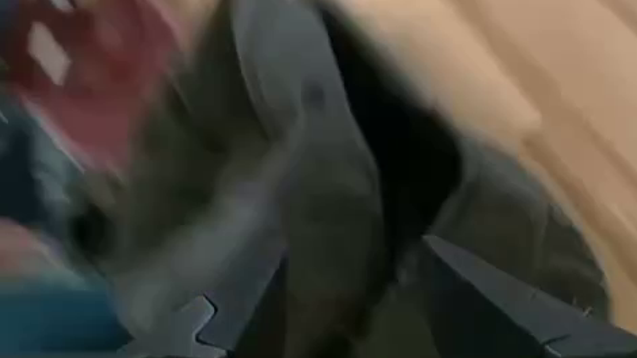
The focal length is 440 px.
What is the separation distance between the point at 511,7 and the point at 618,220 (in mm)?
99

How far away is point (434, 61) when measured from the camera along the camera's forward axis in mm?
213

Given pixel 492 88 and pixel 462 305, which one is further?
pixel 492 88

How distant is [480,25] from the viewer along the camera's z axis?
199 millimetres

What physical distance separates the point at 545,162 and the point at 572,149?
0.035 ft

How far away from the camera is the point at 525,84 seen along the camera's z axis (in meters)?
0.186

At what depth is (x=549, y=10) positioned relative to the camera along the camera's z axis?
18.2 cm

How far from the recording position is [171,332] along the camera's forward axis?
0.060 metres

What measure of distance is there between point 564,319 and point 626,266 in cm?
12.1

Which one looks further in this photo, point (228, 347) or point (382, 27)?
point (382, 27)

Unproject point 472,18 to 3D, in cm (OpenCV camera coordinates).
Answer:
(7.1, -7.4, 20.3)

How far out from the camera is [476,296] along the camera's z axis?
0.076 meters

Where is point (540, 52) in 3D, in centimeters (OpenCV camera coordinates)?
(9.2, -5.3, 18.3)

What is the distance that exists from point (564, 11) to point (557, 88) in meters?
0.032

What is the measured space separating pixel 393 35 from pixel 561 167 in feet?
0.345

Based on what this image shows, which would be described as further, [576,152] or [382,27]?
[382,27]

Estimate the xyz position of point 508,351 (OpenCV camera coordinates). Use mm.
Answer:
(30, 27, 67)

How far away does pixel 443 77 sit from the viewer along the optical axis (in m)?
0.209

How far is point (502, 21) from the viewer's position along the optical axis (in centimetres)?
19.3

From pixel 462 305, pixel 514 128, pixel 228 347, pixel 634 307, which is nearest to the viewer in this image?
pixel 228 347

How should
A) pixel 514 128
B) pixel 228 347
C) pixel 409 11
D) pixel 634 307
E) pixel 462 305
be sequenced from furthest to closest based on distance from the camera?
1. pixel 409 11
2. pixel 514 128
3. pixel 634 307
4. pixel 462 305
5. pixel 228 347

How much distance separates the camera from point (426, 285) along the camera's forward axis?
0.100 meters

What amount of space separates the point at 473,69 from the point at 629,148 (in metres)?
0.071
